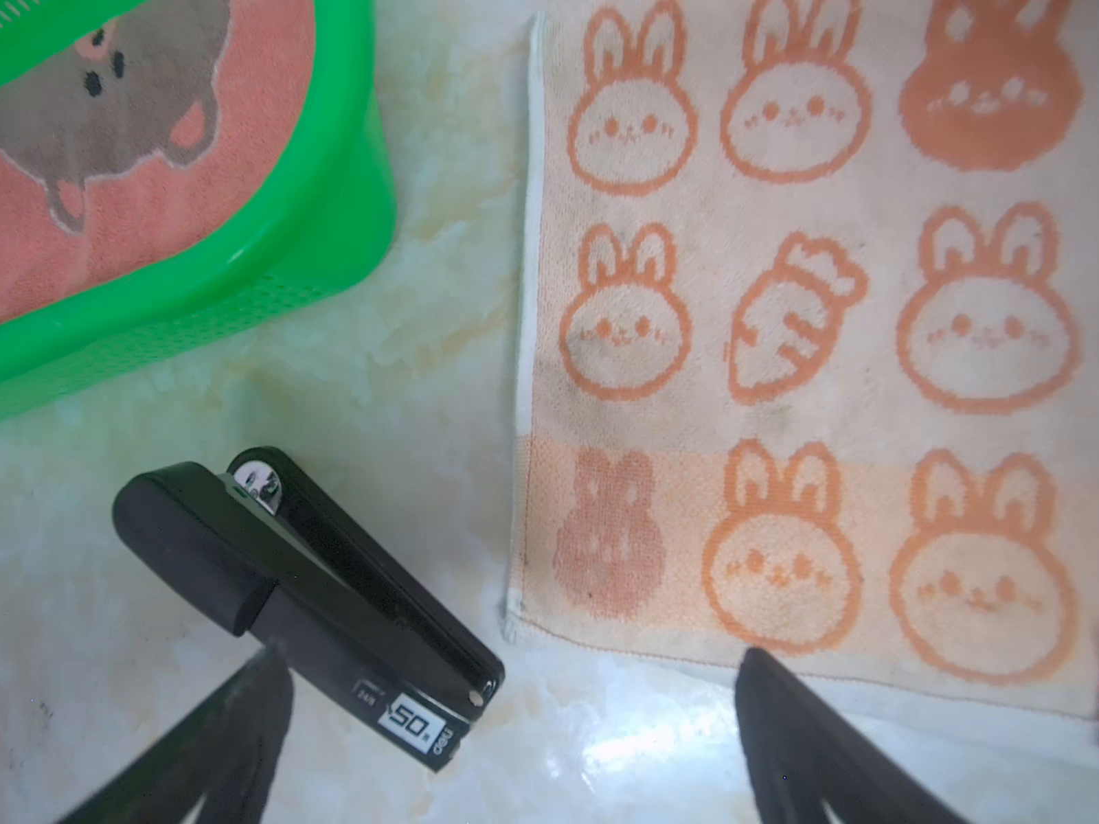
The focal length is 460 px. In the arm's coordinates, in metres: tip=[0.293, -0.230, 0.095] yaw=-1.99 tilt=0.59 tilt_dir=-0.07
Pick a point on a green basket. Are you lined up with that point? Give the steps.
Green basket: at (74, 341)
Where the gripper would land: (558, 567)
Error right in the image: about -0.123 m
Error up in the image: about 0.073 m
Image right, in the arm's axes = (cos(yaw), sin(yaw)) = (cos(-1.99), sin(-1.99)) = (-0.407, -0.913)
Image up, in the arm's axes = (-sin(yaw), cos(yaw)) = (0.913, -0.407)
Move = error right * image right + error up * image up = -0.123 * (-0.407, -0.913) + 0.073 * (0.913, -0.407) = (0.117, 0.083) m
New position = tip + move = (0.293, -0.230) + (0.117, 0.083) = (0.410, -0.147) m
Length of the move = sqrt(0.117^2 + 0.083^2) = 0.143 m
Lined up (within 0.02 m)? 0.143 >= 0.02, so no
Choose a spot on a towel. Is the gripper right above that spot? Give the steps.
Towel: at (106, 158)
Where the gripper would land: (558, 567)
Error right in the image: about -0.215 m
Error up in the image: about 0.179 m
Image right, in the arm's axes = (cos(yaw), sin(yaw)) = (cos(-1.99), sin(-1.99)) = (-0.407, -0.913)
Image up, in the arm's axes = (-sin(yaw), cos(yaw)) = (0.913, -0.407)
Move = error right * image right + error up * image up = -0.215 * (-0.407, -0.913) + 0.179 * (0.913, -0.407) = (0.251, 0.123) m
New position = tip + move = (0.293, -0.230) + (0.251, 0.123) = (0.544, -0.107) m
Length of the move = sqrt(0.251^2 + 0.123^2) = 0.280 m
Lined up (within 0.02 m)? 0.280 >= 0.02, so no
